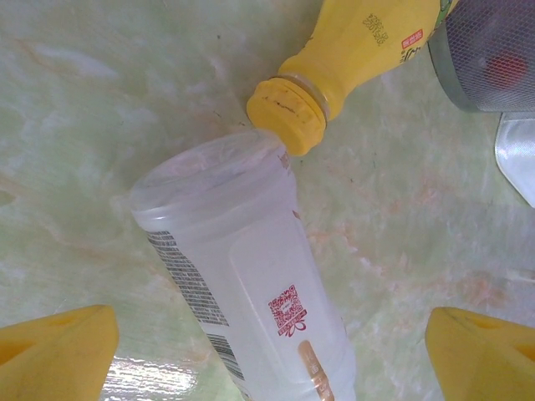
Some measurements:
Operator: Which would a tape measure from the camera show a smaller reading for, the white bottle located at (x=214, y=208) or the yellow bottle located at (x=361, y=39)?
Robot: The white bottle.
Operator: The yellow bottle located at (x=361, y=39) never gets reached by a sideways scan starting at the image centre if the scan goes which way, left or right?
Robot: Left.
Operator: Shove the white bottle located at (x=214, y=208) away from the yellow bottle located at (x=361, y=39): does it go right or left in this picture?
Robot: Left.
Operator: Once the picture is rotated 180 degrees, which would have the larger top-origin y pixel value, the white bottle located at (x=214, y=208) or the yellow bottle located at (x=361, y=39)?
Robot: The yellow bottle.
Operator: If the two were slid sideways, each keeping its distance from the camera, until they overlapped in the picture, which of the white bottle located at (x=214, y=208) or the yellow bottle located at (x=361, y=39) would be on top?
Robot: The white bottle.
